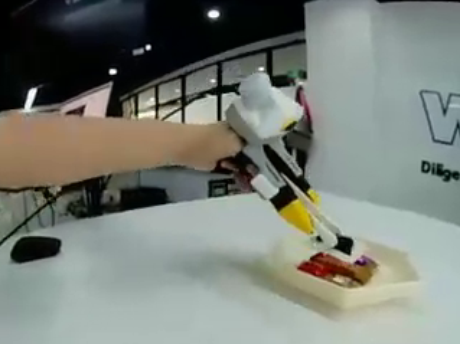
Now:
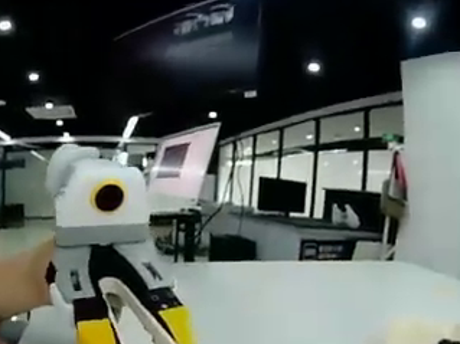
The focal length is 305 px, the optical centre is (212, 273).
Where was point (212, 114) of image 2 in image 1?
[112, 71]
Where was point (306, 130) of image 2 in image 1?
[208, 75]
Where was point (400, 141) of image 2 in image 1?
[303, 77]
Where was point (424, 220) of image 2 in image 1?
[332, 150]
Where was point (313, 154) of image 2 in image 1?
[216, 97]
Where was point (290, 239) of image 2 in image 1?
[198, 182]
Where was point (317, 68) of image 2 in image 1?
[218, 14]
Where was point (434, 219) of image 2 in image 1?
[342, 148]
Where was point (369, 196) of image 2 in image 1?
hidden
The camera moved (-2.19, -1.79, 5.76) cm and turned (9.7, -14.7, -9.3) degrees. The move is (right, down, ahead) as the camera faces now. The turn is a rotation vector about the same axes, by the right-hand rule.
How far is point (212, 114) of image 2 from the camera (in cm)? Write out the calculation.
Match in image 1: (112, 71)
Lens distortion: too large to triangulate
Depth by eye: about 494.3 cm
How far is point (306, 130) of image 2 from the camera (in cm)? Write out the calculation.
Match in image 1: (208, 75)
Lens distortion: too large to triangulate
Depth by eye: about 442.8 cm
